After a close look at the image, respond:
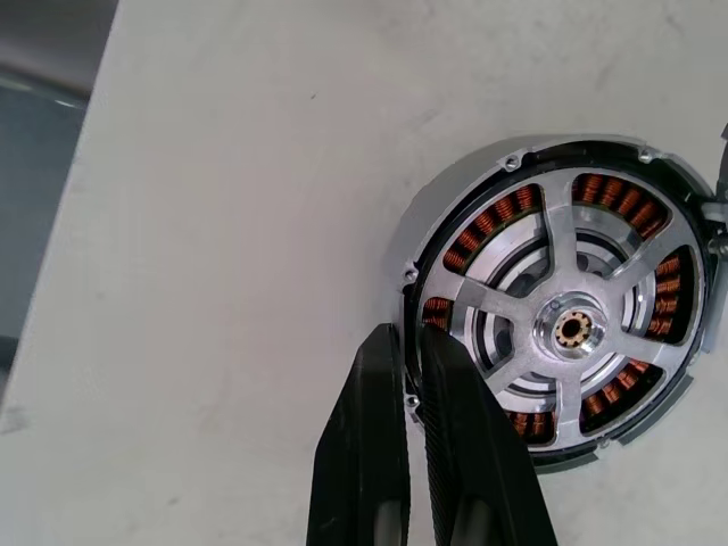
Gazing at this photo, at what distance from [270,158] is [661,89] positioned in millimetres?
159

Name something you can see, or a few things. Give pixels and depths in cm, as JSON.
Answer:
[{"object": "spoked rotor", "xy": [569, 330], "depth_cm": 10.5}, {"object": "motor housing", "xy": [455, 226], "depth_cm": 10.0}]

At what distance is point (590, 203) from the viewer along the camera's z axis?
0.10m

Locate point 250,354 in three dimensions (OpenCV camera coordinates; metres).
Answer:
(-0.031, 0.024, 0.129)

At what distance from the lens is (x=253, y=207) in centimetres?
13.2

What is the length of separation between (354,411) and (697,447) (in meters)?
0.16

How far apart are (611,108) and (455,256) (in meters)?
0.12

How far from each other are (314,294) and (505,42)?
0.11m

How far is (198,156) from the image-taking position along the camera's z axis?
0.13 metres

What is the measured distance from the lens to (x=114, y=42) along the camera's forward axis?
0.12m

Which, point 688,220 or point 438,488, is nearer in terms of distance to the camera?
point 438,488

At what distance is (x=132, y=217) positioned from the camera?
124 millimetres

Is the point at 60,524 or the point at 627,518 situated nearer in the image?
the point at 60,524

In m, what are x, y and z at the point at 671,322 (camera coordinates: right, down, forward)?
(0.080, 0.013, 0.112)

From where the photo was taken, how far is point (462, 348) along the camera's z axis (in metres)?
0.09

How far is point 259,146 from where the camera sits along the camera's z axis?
13.3 centimetres

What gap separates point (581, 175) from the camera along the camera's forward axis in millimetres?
101

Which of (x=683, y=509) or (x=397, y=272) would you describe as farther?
(x=683, y=509)
